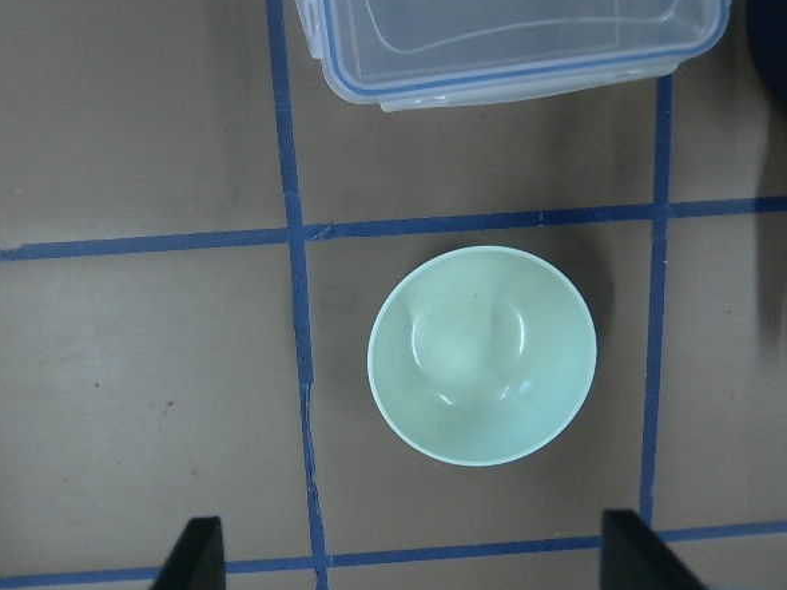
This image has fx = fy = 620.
Relative to the gripper, the green bowl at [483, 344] is on the right.
Looking down the gripper's axis, the fingertips are behind the green bowl by 25.4 centimeters.
